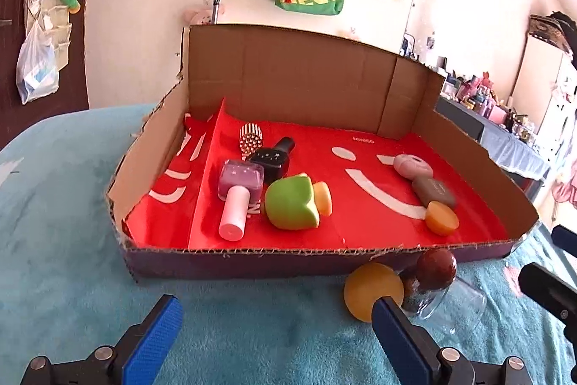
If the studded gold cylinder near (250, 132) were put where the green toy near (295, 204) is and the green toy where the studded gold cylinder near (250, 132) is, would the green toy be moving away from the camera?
yes
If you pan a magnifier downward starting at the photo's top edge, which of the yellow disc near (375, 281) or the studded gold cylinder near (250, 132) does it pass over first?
the studded gold cylinder
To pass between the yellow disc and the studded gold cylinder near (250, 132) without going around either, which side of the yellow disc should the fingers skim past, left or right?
left
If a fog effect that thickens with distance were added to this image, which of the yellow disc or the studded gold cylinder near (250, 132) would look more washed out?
the studded gold cylinder
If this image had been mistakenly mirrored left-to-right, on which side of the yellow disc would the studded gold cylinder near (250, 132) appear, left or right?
right
